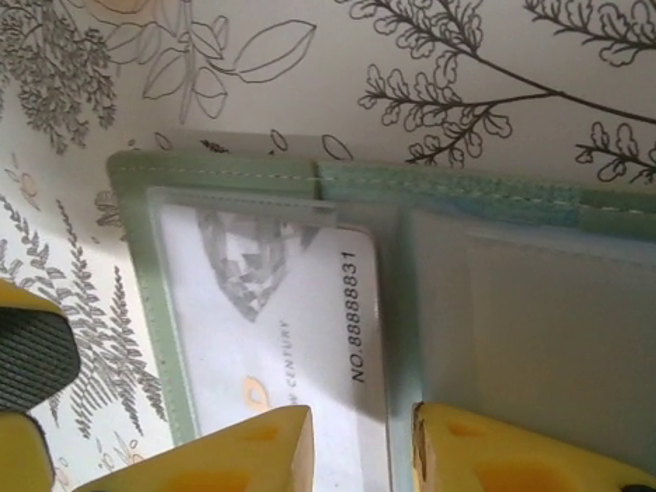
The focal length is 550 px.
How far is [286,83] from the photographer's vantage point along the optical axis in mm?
95

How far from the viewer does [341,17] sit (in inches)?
3.31

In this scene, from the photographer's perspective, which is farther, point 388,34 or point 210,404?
point 210,404

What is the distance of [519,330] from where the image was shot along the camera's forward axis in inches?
3.13

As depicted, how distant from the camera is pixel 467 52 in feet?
0.243

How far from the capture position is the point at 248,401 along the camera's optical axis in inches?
4.75

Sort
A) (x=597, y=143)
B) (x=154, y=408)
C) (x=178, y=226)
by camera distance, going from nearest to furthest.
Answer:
(x=597, y=143)
(x=178, y=226)
(x=154, y=408)

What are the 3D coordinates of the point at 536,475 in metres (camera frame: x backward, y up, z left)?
(-0.071, -0.030, -0.027)

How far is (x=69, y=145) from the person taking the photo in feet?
0.481

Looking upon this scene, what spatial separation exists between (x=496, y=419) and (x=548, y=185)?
35 millimetres

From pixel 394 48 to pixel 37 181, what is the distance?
128 mm

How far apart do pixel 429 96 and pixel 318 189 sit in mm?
26

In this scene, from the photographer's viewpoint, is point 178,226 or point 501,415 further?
point 178,226

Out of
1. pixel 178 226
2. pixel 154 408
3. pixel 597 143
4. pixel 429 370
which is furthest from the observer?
pixel 154 408

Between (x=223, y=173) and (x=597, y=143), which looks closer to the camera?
(x=597, y=143)

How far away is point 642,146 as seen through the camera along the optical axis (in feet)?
0.213

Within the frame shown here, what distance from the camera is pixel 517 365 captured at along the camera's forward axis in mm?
82

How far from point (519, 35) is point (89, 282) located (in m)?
0.143

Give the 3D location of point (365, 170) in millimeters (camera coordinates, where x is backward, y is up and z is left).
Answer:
(-90, 13, -6)

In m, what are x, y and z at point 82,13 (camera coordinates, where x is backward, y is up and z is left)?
(-0.124, 0.053, 0.056)

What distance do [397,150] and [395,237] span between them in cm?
1.4

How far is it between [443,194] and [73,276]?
132mm

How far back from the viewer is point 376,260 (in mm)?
88
